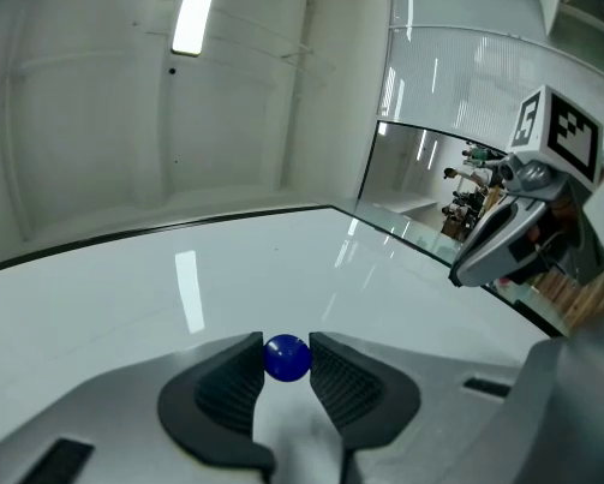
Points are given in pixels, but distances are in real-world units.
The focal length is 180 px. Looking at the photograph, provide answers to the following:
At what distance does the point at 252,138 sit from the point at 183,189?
102.7cm

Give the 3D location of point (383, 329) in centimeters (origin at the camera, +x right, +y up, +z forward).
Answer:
(8.0, -8.4, 15.9)

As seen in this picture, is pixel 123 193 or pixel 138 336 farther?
pixel 123 193

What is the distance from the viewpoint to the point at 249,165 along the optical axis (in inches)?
85.25

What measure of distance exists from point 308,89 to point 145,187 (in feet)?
7.672

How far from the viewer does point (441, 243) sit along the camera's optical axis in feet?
4.162

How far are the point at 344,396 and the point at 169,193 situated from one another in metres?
2.140

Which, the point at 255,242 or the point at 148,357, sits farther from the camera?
the point at 255,242

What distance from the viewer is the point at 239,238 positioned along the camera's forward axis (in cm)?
28.1

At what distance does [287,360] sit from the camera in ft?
0.292

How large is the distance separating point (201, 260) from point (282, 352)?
17.3cm

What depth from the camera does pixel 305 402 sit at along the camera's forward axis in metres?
0.101

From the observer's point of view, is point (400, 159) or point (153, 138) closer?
point (153, 138)

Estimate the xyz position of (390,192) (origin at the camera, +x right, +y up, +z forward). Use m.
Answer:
(1.322, 0.733, 2.548)

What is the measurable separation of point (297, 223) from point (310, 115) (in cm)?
248.4

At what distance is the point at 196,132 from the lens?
1.513m

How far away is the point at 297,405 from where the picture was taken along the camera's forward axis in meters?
0.099

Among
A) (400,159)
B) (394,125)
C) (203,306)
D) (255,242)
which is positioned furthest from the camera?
(400,159)

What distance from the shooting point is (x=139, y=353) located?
9.4 centimetres

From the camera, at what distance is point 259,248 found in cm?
26.7

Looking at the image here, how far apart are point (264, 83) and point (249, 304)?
2.510 meters

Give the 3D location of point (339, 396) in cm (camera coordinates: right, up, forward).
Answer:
(1.9, -7.3, 6.9)

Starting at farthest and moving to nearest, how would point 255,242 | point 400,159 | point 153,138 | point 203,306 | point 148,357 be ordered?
1. point 400,159
2. point 153,138
3. point 255,242
4. point 203,306
5. point 148,357
